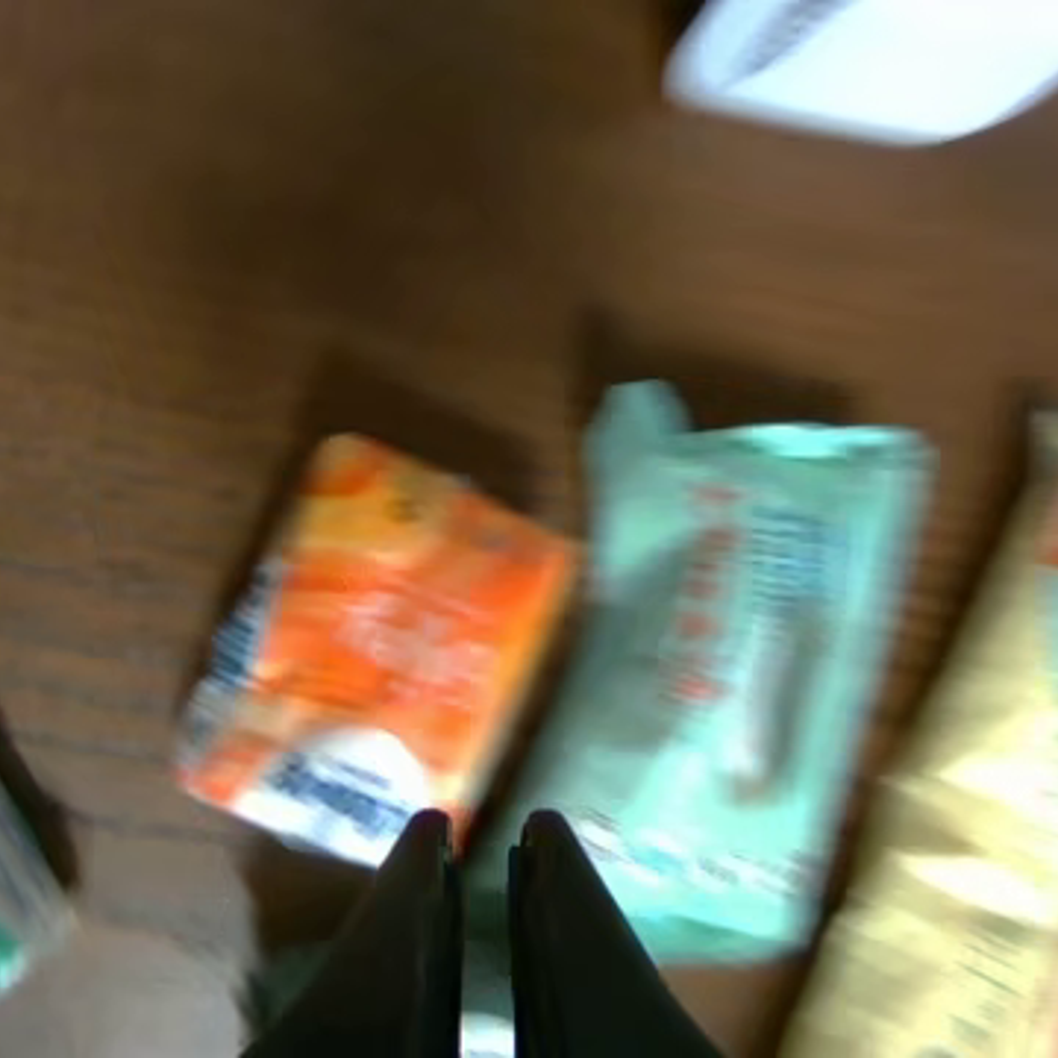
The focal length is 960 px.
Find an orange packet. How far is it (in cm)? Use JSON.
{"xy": [357, 700], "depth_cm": 17.2}
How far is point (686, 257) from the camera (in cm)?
22.7
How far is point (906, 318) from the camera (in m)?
0.24
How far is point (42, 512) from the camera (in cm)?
18.8
